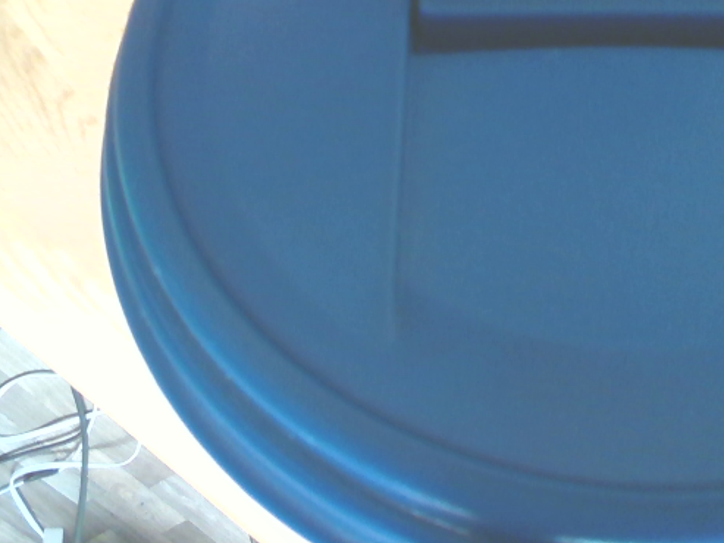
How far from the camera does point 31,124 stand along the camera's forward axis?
0.345 meters

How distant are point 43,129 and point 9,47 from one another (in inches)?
1.44

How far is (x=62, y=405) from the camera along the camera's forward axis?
1.495m

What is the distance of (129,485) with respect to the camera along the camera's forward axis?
1.637m

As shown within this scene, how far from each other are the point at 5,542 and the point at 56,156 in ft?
5.288

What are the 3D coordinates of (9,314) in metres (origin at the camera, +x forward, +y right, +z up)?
(0.411, -0.163, -0.020)

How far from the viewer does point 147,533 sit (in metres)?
1.751

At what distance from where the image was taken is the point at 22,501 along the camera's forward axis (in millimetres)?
1630

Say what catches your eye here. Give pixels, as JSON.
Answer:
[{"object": "blue lid", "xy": [486, 241]}]

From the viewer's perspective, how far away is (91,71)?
0.334 meters

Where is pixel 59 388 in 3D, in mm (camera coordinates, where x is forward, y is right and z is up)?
(1469, -498, -192)

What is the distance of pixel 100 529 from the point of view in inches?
67.56

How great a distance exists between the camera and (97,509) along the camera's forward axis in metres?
1.670

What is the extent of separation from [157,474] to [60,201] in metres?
1.342
